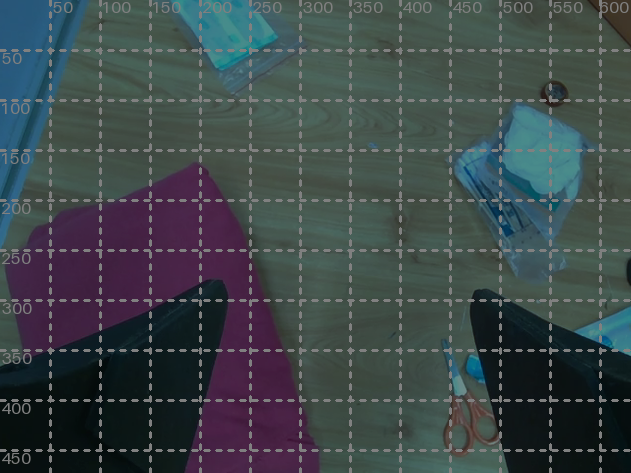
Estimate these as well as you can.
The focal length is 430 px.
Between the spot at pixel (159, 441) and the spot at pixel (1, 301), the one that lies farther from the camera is the spot at pixel (1, 301).
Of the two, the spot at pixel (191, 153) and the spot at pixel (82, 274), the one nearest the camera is the spot at pixel (82, 274).
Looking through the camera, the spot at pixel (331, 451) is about 33 cm away.
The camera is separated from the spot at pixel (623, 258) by 37 cm.
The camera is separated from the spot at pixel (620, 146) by 40 cm.
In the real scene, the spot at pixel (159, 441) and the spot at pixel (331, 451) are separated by 26 cm, point to point.
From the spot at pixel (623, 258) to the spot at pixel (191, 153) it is 41 cm.
